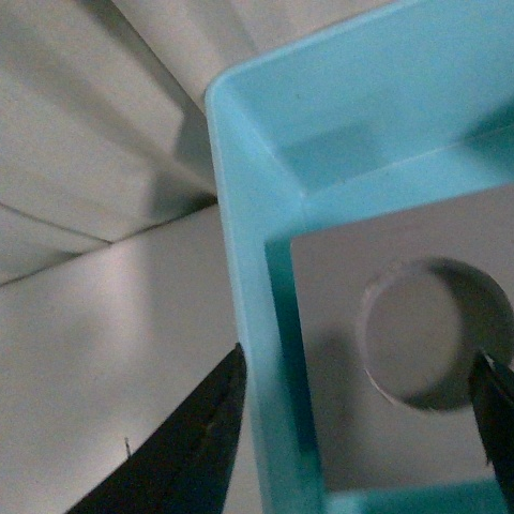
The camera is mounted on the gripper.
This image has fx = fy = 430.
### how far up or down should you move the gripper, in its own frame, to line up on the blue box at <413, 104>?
Move the gripper 3.1 centimetres up.

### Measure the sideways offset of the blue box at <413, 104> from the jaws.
Around 4.4 centimetres to the right.

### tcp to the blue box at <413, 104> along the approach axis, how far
Still 14.9 centimetres.

